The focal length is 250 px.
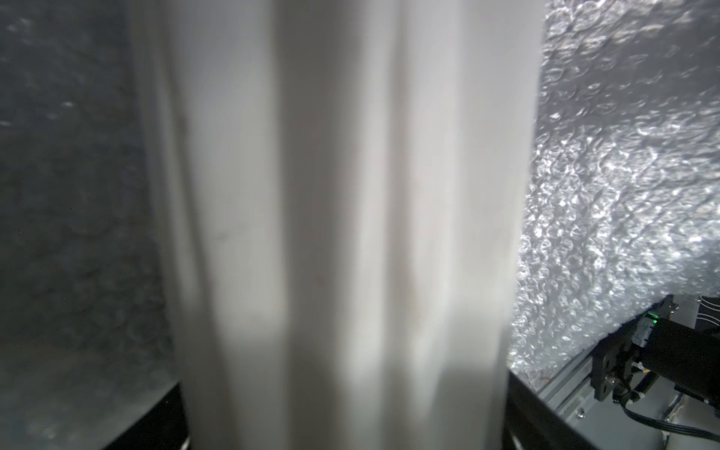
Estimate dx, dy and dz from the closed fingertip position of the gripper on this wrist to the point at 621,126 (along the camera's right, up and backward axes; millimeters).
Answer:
(101, 82, 0)

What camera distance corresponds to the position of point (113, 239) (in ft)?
0.264

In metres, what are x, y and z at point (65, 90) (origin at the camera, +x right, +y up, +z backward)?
(-0.082, 0.033, -0.071)

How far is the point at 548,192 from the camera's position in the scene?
10.0 cm

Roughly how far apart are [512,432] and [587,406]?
37.6 centimetres

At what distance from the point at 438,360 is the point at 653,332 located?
432mm

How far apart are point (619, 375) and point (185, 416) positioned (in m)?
0.453

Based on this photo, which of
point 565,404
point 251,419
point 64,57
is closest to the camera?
point 251,419

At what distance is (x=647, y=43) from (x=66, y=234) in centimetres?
22.7

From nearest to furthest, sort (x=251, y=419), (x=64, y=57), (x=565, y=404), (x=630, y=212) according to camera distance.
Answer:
(x=251, y=419) < (x=64, y=57) < (x=630, y=212) < (x=565, y=404)

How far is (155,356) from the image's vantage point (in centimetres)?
9.0

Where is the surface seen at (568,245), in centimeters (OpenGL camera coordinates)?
(9.4, -1.3, -11.1)

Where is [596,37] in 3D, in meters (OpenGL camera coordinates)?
(0.085, 0.058, -0.089)

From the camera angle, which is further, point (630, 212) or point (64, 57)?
point (630, 212)

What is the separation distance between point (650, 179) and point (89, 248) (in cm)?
21.5

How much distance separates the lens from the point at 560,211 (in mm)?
103

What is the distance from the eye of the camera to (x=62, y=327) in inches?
3.11

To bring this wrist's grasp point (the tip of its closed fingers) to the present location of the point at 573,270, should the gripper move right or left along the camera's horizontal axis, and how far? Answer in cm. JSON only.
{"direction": "right", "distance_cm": 9.8}

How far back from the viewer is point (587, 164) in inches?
3.86

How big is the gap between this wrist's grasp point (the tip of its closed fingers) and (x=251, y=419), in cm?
5.7

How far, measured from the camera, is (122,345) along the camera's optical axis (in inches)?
3.38

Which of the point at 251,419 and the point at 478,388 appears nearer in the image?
the point at 251,419

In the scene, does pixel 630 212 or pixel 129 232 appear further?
pixel 630 212

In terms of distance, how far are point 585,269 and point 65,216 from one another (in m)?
0.203

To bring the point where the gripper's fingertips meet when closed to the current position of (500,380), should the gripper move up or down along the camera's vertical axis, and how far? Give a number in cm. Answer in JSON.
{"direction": "up", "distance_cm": 1.9}

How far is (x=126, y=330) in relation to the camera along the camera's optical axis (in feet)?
0.281
